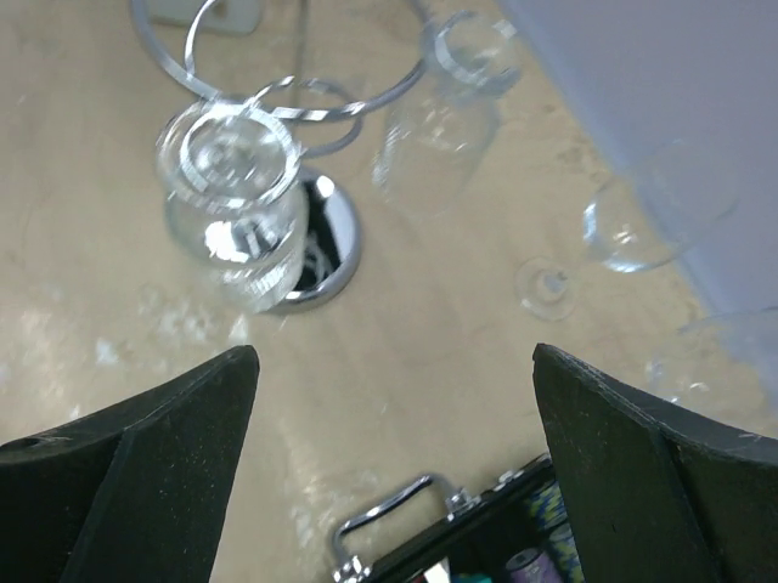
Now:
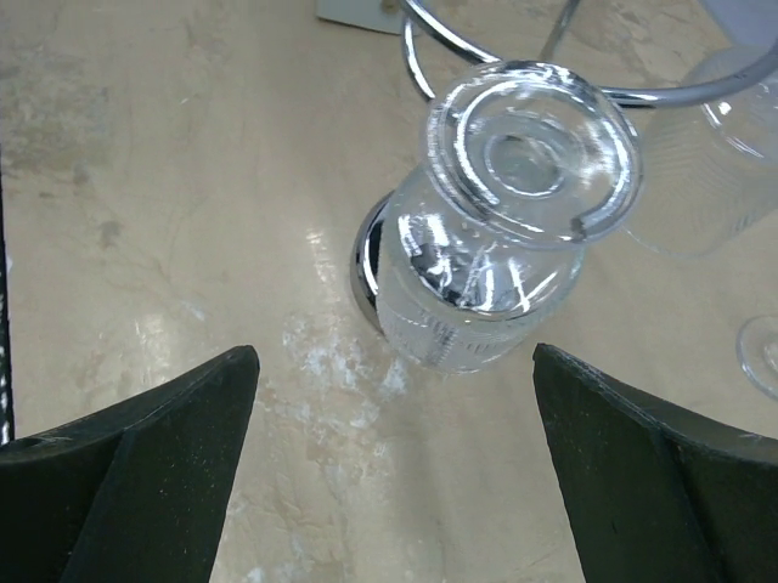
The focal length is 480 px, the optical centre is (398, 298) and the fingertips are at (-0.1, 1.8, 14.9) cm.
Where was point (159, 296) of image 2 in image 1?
[15, 282]
